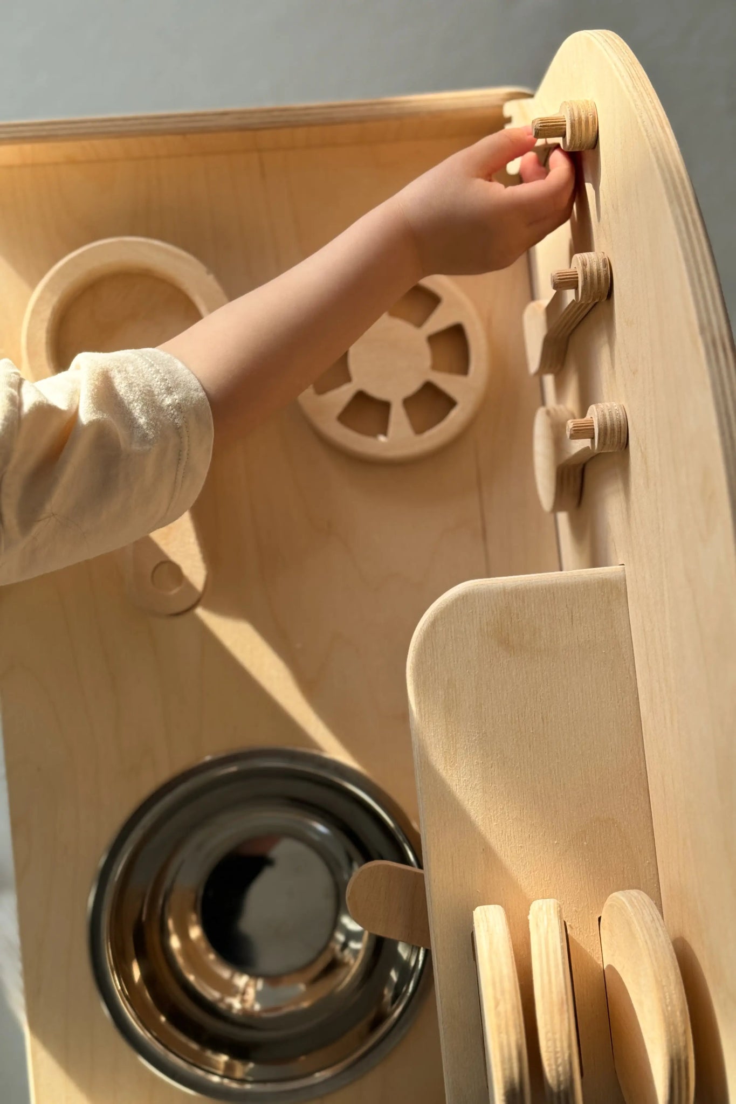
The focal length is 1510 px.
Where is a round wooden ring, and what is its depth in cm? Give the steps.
Pixel: (96, 270)
Edge pixels: (23, 321), (195, 257)
Apparent size = √((195 - 23)² + (321 - 257)²) = 184 px
Physical size ≈ 12.0 cm
Distance = focal length × physical size / apparent size = 1510 × 12.0 / 184 = 98.5 cm
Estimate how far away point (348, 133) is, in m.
1.018
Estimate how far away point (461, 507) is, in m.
1.040
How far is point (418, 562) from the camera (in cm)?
103.6
